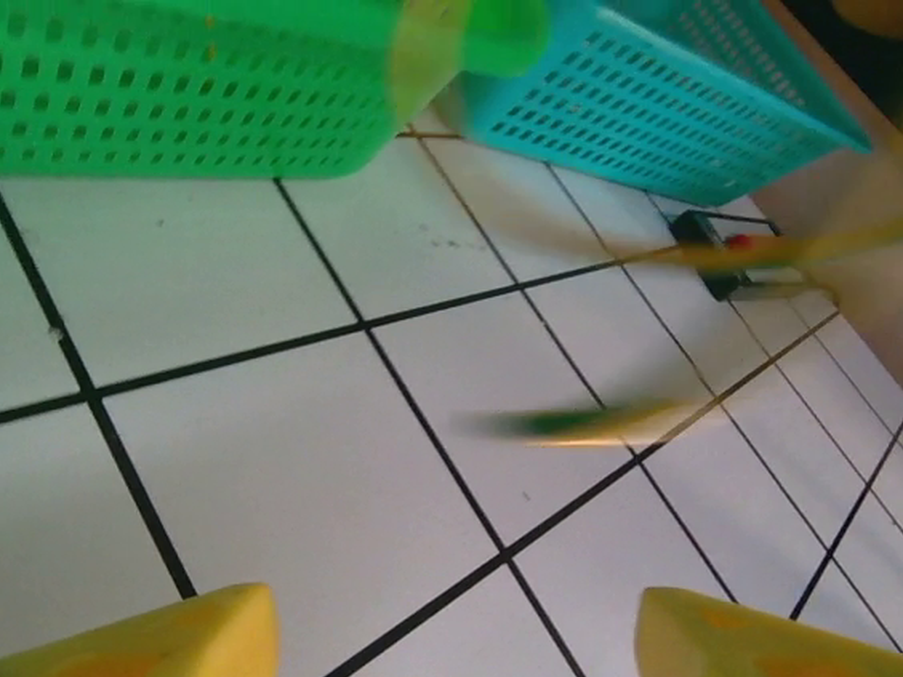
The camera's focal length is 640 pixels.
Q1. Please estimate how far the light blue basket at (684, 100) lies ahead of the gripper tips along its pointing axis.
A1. around 12.4 in

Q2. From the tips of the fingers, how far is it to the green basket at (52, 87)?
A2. around 6.3 in

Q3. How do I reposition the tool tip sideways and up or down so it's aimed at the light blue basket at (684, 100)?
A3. right by 5.1 in, then up by 2.4 in

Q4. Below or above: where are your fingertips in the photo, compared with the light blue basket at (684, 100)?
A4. below

